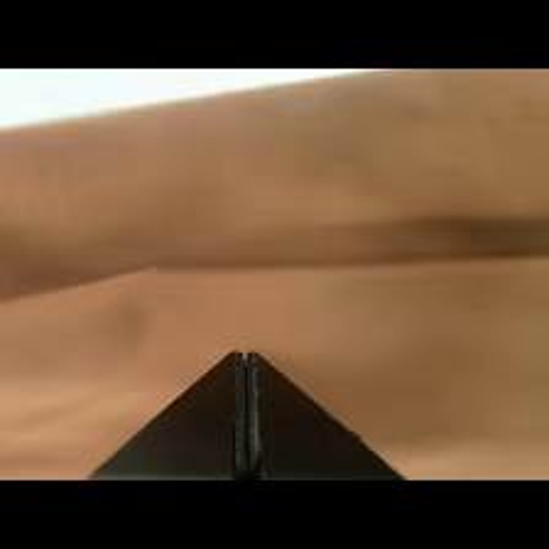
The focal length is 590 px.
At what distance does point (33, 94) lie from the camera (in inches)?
8.55

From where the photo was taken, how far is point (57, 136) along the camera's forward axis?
0.730 feet

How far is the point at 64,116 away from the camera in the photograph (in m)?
0.223
